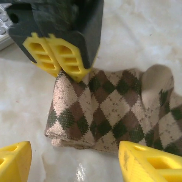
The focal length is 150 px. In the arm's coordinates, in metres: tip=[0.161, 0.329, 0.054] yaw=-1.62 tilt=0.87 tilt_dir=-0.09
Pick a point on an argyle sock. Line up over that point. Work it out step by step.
Argyle sock: pixel (112, 110)
Going straight down, the gripper lands at: (72, 151)
Error right in the picture: about 0.036 m
Error up in the picture: about 0.036 m
Picture right, in the arm's axes = (cos(yaw), sin(yaw)) = (cos(-1.62), sin(-1.62)) = (-0.049, -0.999)
Picture up, in the arm's axes = (-sin(yaw), cos(yaw)) = (0.999, -0.049)
Move = error right * picture right + error up * picture up = 0.036 * (-0.049, -0.999) + 0.036 * (0.999, -0.049) = (0.034, -0.038) m
New position = tip + move = (0.161, 0.329) + (0.034, -0.038) = (0.195, 0.291) m
Distance to move = sqrt(0.034^2 + (-0.038)^2) = 0.051 m
Lined up already (within 0.02 m)? 0.051 >= 0.02, so no
